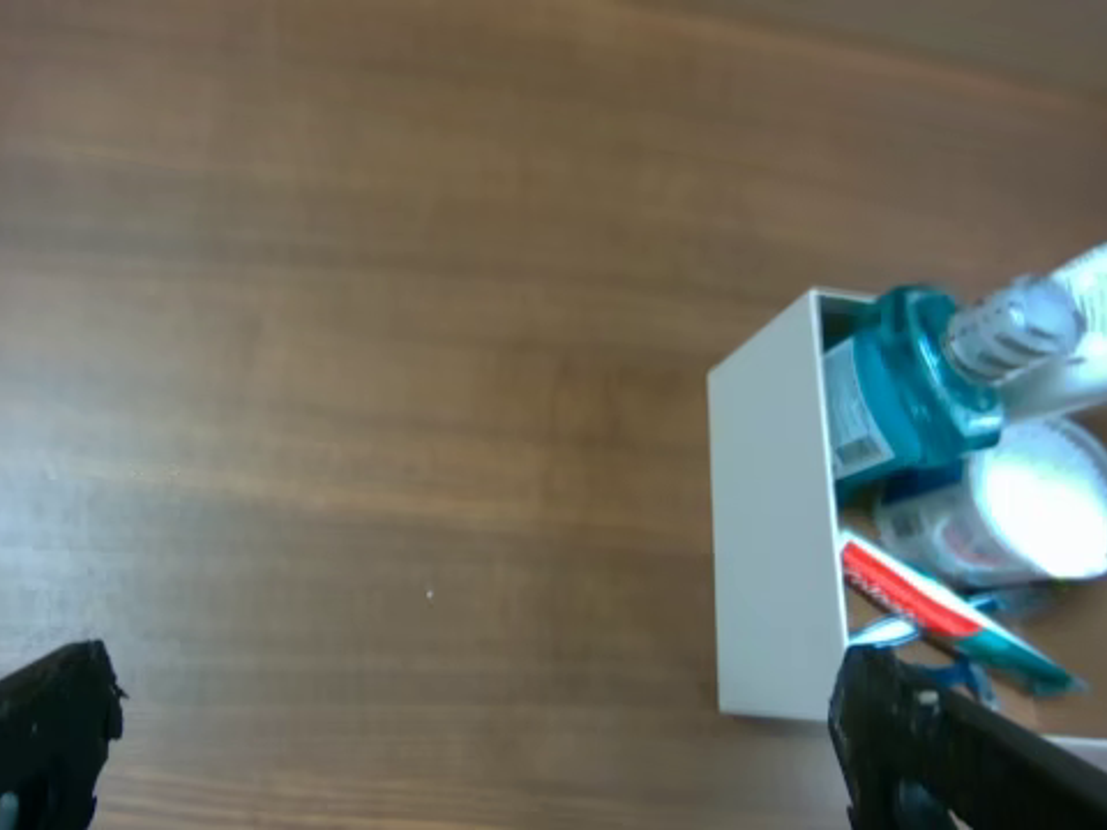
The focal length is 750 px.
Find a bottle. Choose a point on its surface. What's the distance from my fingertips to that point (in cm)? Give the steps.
Where the fingertips would meet: pixel (468, 682), depth ≈ 9.5 cm
Bottle: pixel (928, 356), depth ≈ 29.4 cm
Ahead = object depth − fingertip depth = 29.4 − 9.5 = 19.9 cm
Right of the fingertips ≈ 18.0 cm
Down from the fingertips ≈ -5.8 cm
Total distance = √(ahead² + right² + down²) = √(19.9² + 18.0² + (-5.8)²) = 27.5 cm
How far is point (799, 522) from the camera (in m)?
0.318
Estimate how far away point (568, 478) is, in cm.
39.5
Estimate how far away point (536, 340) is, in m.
0.419
